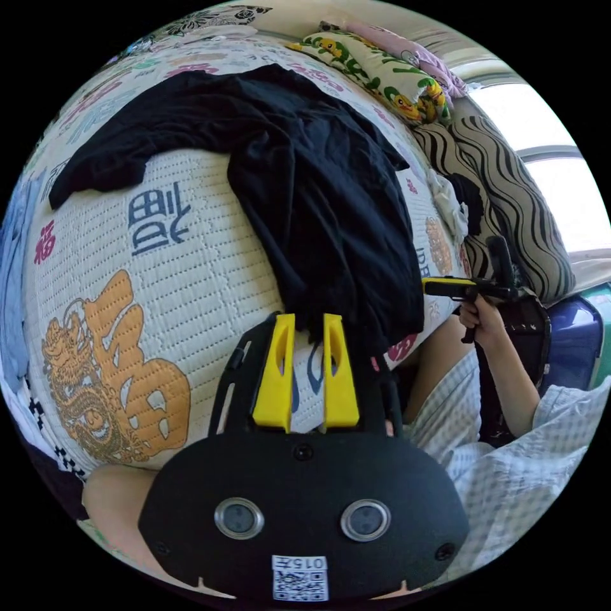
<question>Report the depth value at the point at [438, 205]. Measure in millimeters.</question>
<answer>Approximately 489mm</answer>
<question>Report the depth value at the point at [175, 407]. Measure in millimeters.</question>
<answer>Approximately 127mm</answer>
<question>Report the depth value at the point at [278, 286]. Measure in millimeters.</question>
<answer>Approximately 185mm</answer>
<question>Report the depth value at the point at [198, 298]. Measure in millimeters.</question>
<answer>Approximately 146mm</answer>
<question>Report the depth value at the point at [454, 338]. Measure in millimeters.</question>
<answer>Approximately 399mm</answer>
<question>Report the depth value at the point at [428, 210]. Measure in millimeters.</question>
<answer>Approximately 428mm</answer>
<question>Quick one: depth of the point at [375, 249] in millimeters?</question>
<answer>Approximately 223mm</answer>
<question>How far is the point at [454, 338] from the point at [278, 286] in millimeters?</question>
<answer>Approximately 501mm</answer>
